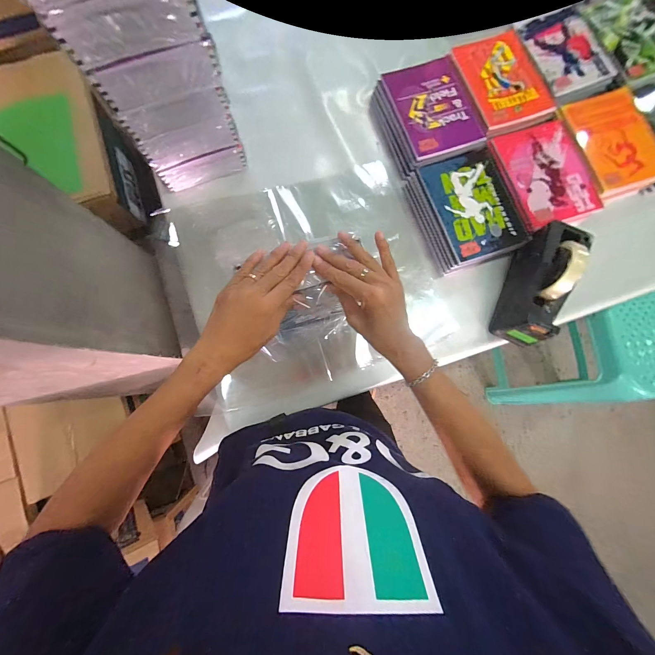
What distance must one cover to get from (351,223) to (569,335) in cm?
114.2

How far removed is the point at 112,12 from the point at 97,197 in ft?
1.40

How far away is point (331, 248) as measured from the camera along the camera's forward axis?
35.0 centimetres

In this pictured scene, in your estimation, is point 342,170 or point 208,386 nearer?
point 208,386

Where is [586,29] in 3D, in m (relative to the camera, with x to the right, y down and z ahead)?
(0.514, -0.590, 0.580)

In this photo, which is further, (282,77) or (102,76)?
(282,77)

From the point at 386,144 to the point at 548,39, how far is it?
378 millimetres

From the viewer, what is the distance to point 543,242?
48.8 centimetres

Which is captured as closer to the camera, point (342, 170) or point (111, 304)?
point (111, 304)

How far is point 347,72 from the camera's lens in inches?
24.82

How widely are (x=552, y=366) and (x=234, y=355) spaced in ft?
4.77

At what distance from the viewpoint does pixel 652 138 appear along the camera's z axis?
0.54 metres

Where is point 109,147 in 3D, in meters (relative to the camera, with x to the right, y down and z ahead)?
(-0.530, -0.438, 0.712)

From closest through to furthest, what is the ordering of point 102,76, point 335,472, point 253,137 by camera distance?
point 335,472 → point 102,76 → point 253,137

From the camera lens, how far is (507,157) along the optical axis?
55.4 centimetres

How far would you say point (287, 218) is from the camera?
1.881ft

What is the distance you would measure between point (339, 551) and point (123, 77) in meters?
0.56

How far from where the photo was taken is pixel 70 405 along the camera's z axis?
889 mm

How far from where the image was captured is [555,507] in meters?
0.29

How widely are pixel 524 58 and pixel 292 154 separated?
0.49 meters

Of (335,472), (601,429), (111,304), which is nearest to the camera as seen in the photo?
(335,472)

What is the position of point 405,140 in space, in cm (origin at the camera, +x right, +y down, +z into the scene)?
(14.9, -35.6, 55.9)

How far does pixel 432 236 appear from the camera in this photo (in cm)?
54.2
